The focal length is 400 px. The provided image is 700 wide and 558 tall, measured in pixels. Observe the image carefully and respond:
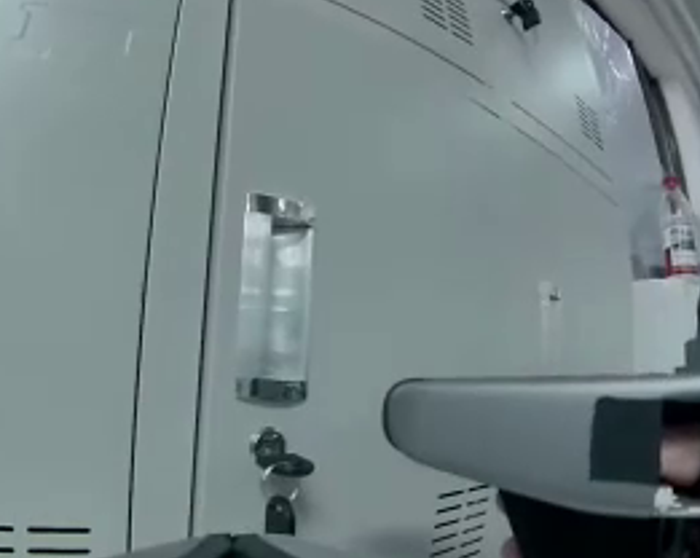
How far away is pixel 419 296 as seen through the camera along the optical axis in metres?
0.28

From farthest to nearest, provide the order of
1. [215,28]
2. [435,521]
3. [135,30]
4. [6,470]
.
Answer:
[435,521] → [215,28] → [135,30] → [6,470]

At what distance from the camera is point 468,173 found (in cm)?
33.7

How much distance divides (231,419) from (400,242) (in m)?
0.16

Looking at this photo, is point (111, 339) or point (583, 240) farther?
point (583, 240)

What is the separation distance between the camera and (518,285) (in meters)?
0.36

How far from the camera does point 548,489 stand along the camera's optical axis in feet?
0.29

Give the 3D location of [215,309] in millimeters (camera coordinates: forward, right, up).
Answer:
(191, -65, -14)

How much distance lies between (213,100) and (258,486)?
21.2 cm

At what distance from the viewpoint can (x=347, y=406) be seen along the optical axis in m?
0.23

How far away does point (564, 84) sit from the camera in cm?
52.3

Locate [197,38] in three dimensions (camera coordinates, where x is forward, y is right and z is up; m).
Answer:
(0.213, -0.080, 0.144)

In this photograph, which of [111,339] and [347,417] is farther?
[347,417]

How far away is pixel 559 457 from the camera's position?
3.43 inches

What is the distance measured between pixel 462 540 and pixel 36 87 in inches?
15.85

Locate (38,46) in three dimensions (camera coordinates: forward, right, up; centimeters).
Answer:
(15.7, -14.8, 12.8)

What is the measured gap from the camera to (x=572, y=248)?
1.442 feet

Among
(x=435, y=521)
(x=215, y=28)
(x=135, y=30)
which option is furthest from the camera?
(x=435, y=521)

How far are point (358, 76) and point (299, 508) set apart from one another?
282mm

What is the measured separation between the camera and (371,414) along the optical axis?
0.787ft

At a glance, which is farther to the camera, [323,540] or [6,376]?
[323,540]

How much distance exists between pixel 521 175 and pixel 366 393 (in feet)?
0.89

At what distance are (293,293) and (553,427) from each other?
6.06 inches
